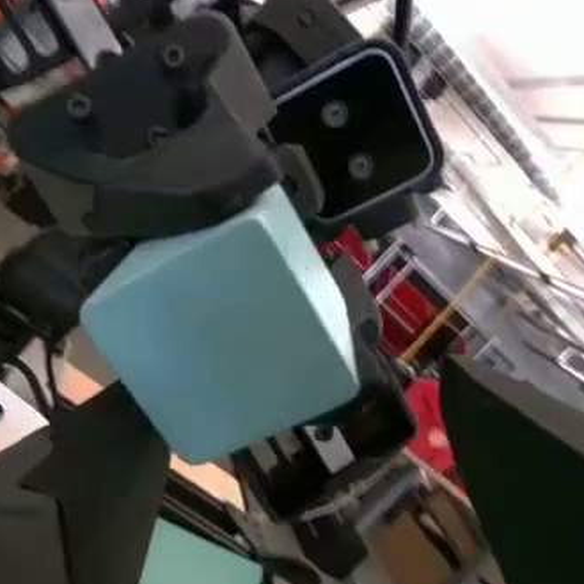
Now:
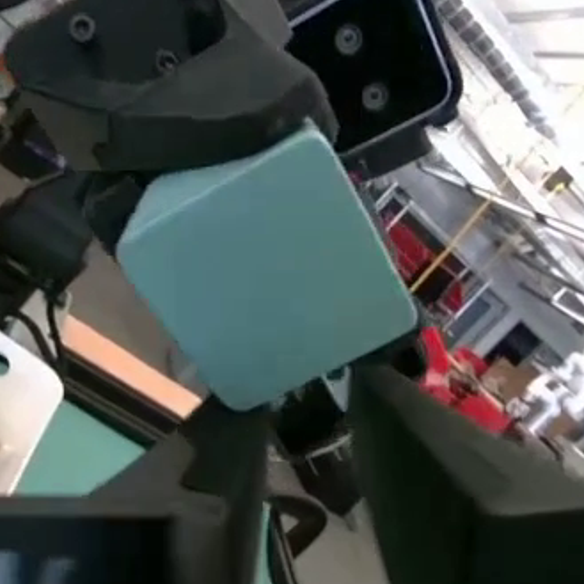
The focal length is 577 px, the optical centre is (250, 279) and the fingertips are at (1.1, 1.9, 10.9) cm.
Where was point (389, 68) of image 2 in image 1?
[373, 140]
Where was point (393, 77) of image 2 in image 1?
[377, 148]
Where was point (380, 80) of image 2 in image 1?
[366, 151]
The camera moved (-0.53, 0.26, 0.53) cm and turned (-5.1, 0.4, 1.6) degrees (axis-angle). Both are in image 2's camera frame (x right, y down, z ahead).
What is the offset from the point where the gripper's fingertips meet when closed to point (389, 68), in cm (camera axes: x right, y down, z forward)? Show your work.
Match in image 1: (373, 140)
Lens distortion: small
Corrected for the turn = (373, 140) rotated by (5.1, -0.4, -1.6) degrees = (367, 81)
Disparity in x = 367 - 389 = -22 px
Pixels from centre = 367 - 250 = 117 px
Depth = (focal length * move right - pixels from centre * move ahead) / disparity = (577 * (-0.53) - 117 * 0.53) / (-22) = (-305.81 - 62.01) / (-22) = -367.82 / (-22) = 16.7 cm
Right of the camera = (x - centre x) * depth / focal length = (389 - 250) * 16.7 / 577 = 4.0 cm
Down from the camera = (y - centre y) * depth / focal length = (68 - 279) * 16.7 / 577 = -6.1 cm
From the fingertips = (right, down, depth) - fingertips = (4.0, -6.1, 16.7) - (1.1, 1.9, 10.9) = (2.9, -8.0, 5.8) cm
Between the fingers? no
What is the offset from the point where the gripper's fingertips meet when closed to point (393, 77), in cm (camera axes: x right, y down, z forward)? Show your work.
Match in image 1: (377, 148)
Lens distortion: small
Corrected for the turn = (377, 148) rotated by (5.1, -0.4, -1.6) degrees = (371, 89)
Disparity in x = 371 - 393 = -22 px
Pixels from centre = 371 - 250 = 121 px
Depth = (focal length * move right - pixels from centre * move ahead) / disparity = (577 * (-0.53) - 121 * 0.53) / (-22) = (-305.81 - 64.13) / (-22) = -369.94 / (-22) = 16.8 cm
Right of the camera = (x - centre x) * depth / focal length = (393 - 250) * 16.8 / 577 = 4.2 cm
Down from the camera = (y - centre y) * depth / focal length = (77 - 279) * 16.8 / 577 = -5.9 cm
From the fingertips = (right, down, depth) - fingertips = (4.2, -5.9, 16.8) - (1.1, 1.9, 10.9) = (3.1, -7.8, 5.9) cm
Between the fingers? no
